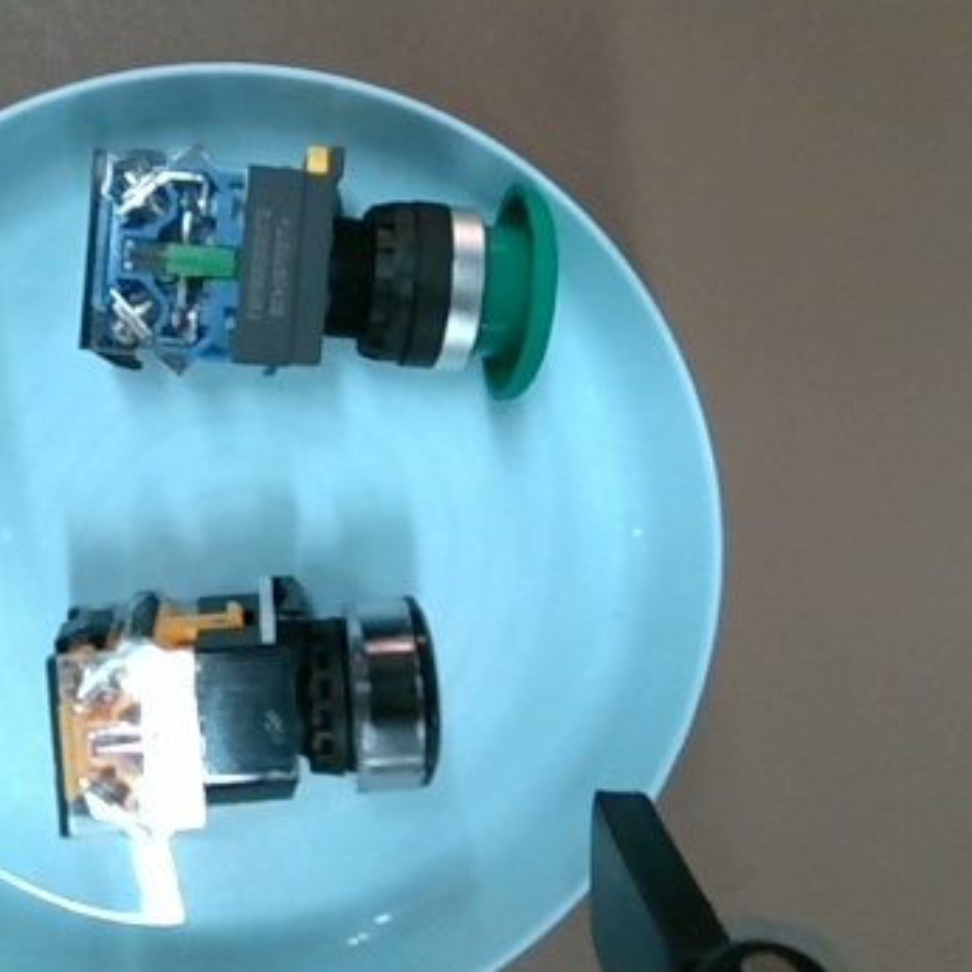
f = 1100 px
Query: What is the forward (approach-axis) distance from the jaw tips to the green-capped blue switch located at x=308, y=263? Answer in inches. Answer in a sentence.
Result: Measured along the approach axis, the fingertips are short of the green-capped blue switch located at x=308, y=263 by 0.9 inches.
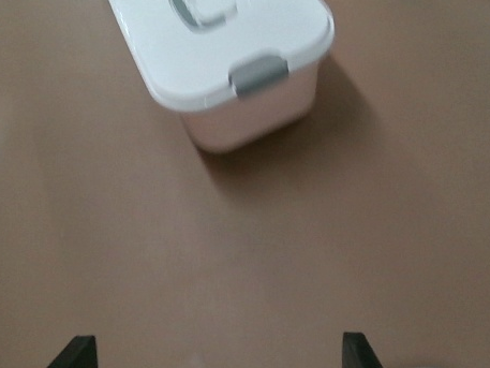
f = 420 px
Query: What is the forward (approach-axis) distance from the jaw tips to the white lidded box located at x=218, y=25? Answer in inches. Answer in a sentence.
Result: Measured along the approach axis, the fingertips are short of the white lidded box located at x=218, y=25 by 14.1 inches.
